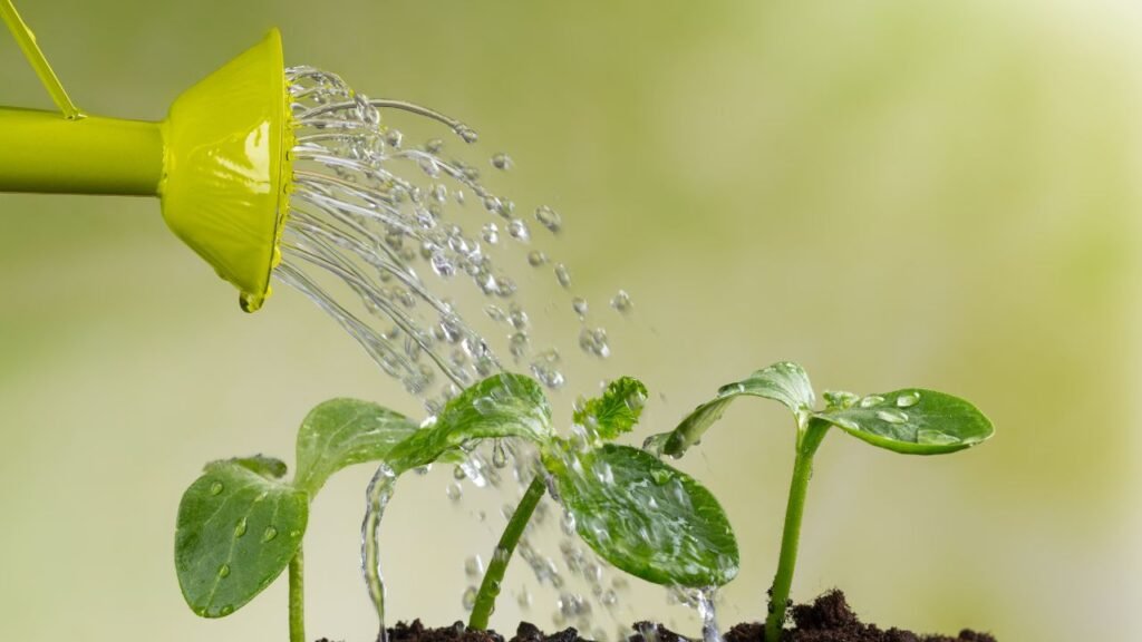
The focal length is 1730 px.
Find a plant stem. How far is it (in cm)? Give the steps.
Location: (505, 554)
Endpoints: (473, 628), (540, 473)
Span in pixels = √((540 - 473)² + (628 - 473)²) = 169 px
Physical span ≈ 3.6 cm
Depth = focal length · physical span / span in pixels = 1730 · 3.6 / 169 = 36.9 cm
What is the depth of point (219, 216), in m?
0.357
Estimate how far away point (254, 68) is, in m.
0.362
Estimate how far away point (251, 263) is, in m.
0.359
